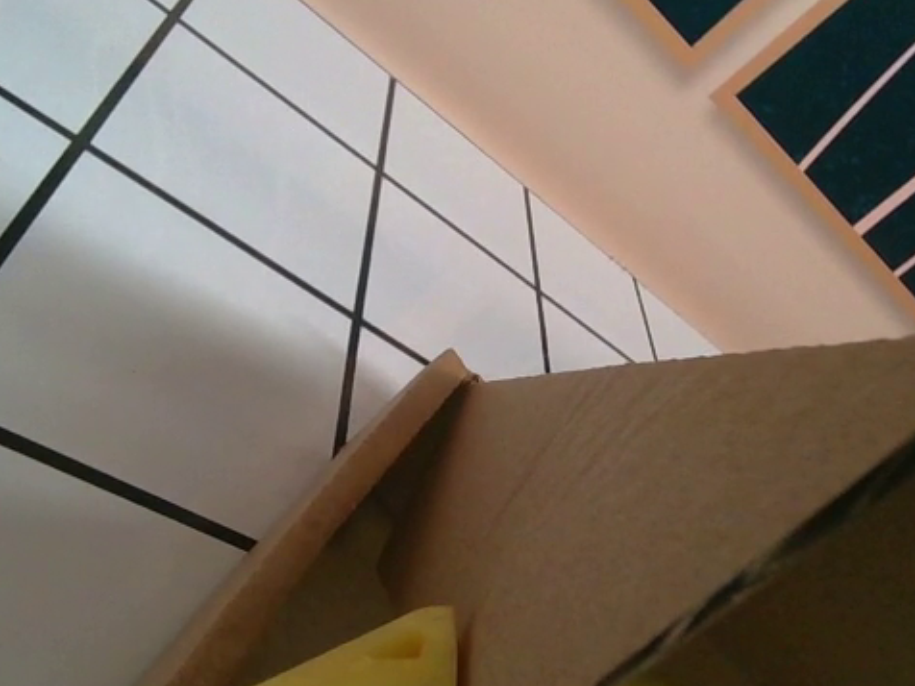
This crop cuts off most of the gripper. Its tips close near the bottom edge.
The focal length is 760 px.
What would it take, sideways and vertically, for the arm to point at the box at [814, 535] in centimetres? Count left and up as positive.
(-2.2, 4.2)
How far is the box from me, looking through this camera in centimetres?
4.8
